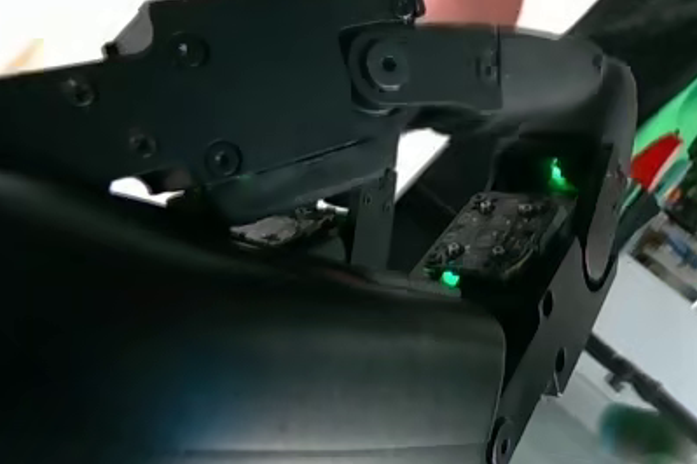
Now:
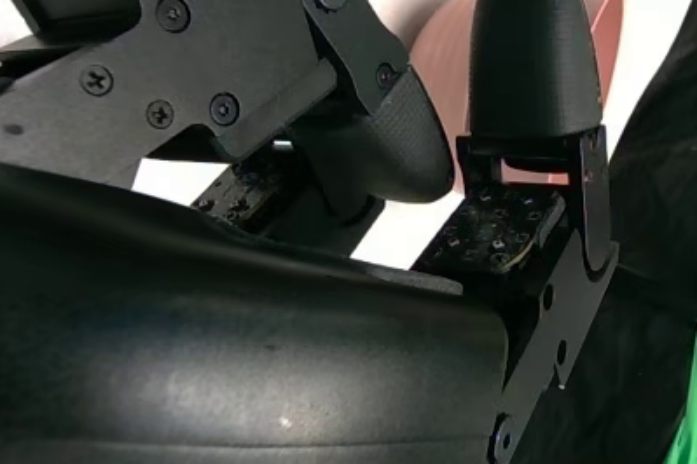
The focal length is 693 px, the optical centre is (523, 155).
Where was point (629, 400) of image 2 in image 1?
hidden
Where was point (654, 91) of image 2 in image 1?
hidden
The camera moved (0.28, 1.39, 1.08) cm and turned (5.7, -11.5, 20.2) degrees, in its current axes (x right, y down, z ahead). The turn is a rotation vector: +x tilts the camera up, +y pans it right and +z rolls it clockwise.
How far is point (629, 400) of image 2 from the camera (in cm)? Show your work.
In image 1: hidden, so can't triangulate
Estimated depth ≈ 88.1 cm
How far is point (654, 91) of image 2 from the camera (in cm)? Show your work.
In image 1: hidden, so can't triangulate
Estimated depth ≈ 94.8 cm
